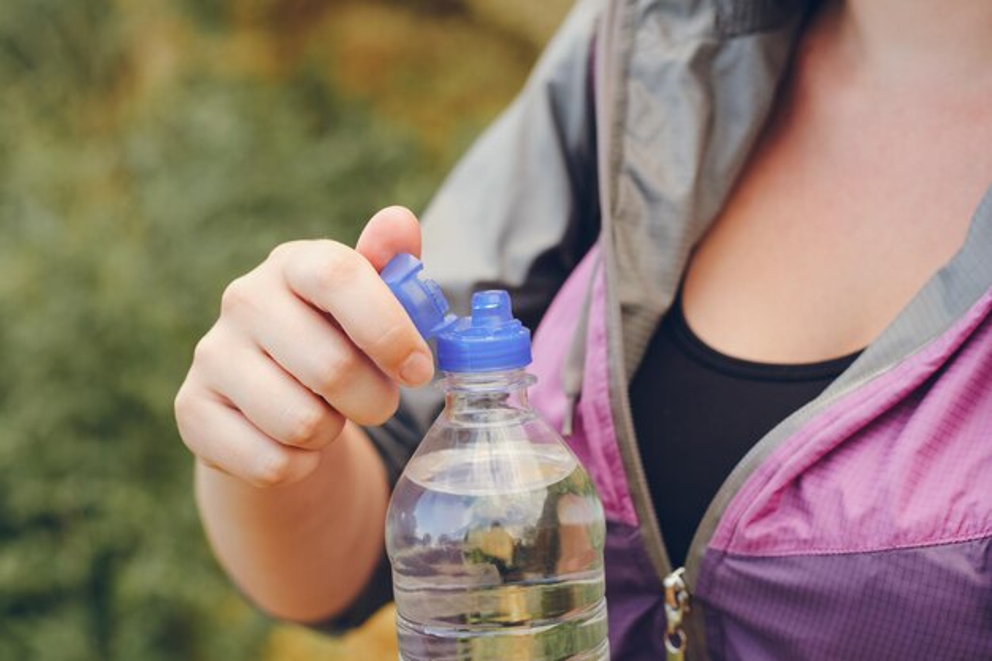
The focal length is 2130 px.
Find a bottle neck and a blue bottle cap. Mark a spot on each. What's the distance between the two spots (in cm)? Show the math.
Bottle neck: pixel (485, 395), depth ≈ 72.7 cm
Blue bottle cap: pixel (485, 338), depth ≈ 66.9 cm
Gap across the image ≈ 2.0 cm
Depth gap = 72.7 − 66.9 = 5.8 cm
Total distance = √(gap across the image² + depth gap²) = √(2.0² + 5.8²) = 6.1 cm
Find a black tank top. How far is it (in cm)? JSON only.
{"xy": [707, 419], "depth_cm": 81.4}
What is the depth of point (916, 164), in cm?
83.8
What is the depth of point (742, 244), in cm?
85.6
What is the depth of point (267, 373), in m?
0.702
